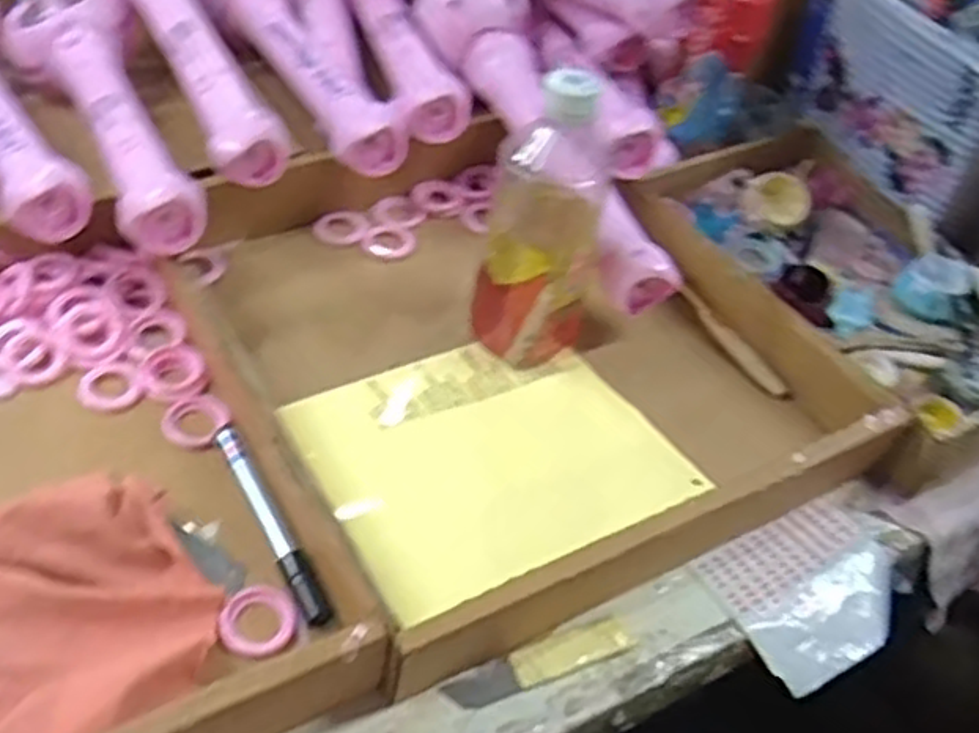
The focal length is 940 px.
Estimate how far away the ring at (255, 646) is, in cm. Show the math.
Opposite edges: (217, 621), (298, 621)
Real size ≈ 4.1 cm
Size in the image = 298 − 217 = 81 px
Distance = focal length × real size ÷ size in the image = 940 × 4.1 ÷ 81 = 47.6 cm
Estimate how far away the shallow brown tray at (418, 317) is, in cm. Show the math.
Opposite edges: (232, 411), (908, 411)
Real size ≈ 43.6 cm
Size in the image = 908 − 232 = 676 px
Distance = focal length × real size ÷ size in the image = 940 × 43.6 ÷ 676 = 60.6 cm
